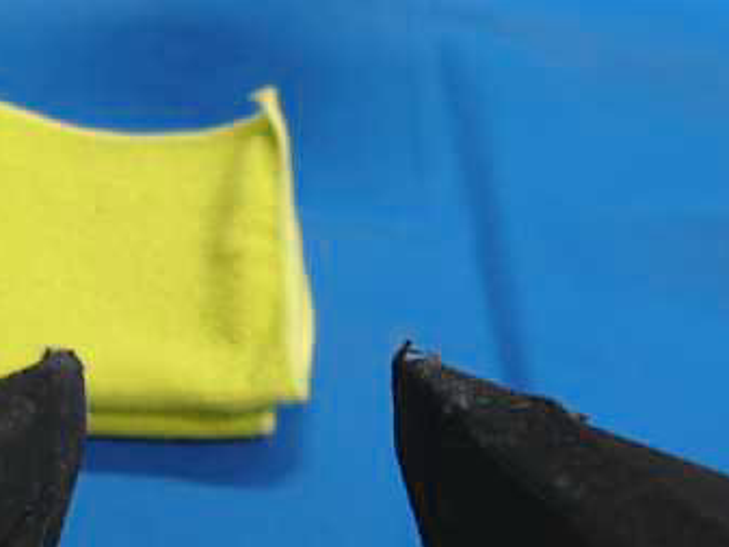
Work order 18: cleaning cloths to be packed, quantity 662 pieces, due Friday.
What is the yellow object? A folded cloth
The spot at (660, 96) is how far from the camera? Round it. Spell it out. Sixty-two centimetres
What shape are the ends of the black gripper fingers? Tapered to a point
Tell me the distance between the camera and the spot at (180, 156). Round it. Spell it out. Fifty-three centimetres
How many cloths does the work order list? 662 pieces
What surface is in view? It is a smooth blue surface.
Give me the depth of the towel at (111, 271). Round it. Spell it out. Forty-eight centimetres
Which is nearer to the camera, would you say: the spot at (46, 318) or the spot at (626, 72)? The spot at (46, 318)
